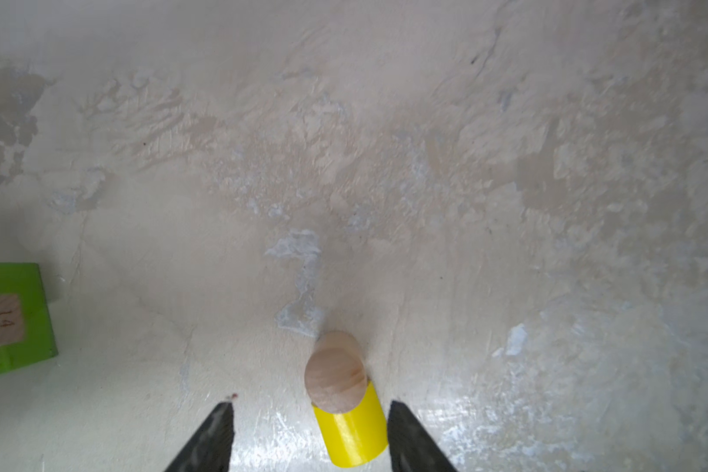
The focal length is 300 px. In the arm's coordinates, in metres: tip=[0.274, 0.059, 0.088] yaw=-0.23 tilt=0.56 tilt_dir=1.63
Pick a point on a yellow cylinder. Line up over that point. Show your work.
Yellow cylinder: pixel (352, 429)
Going straight down, the gripper lands at: (324, 378)
Offset right in the picture ≈ 0.011 m
Offset up in the picture ≈ -0.027 m
Picture right, in the arm's axes = (cos(yaw), sin(yaw)) = (cos(-0.23), sin(-0.23)) = (0.974, -0.228)
Picture up, in the arm's axes = (-sin(yaw), cos(yaw)) = (0.228, 0.974)
Move = offset right · picture right + offset up · picture up = 0.011 · (0.974, -0.228) + (-0.027) · (0.228, 0.974) = (0.005, -0.029) m
Target = tip + move = (0.274, 0.059) + (0.005, -0.029) = (0.279, 0.030) m
Distance to move = √(0.005² + (-0.029)²) = 0.029 m
Lined up before the move (within 0.02 m)? 0.029 ≥ 0.02, so no
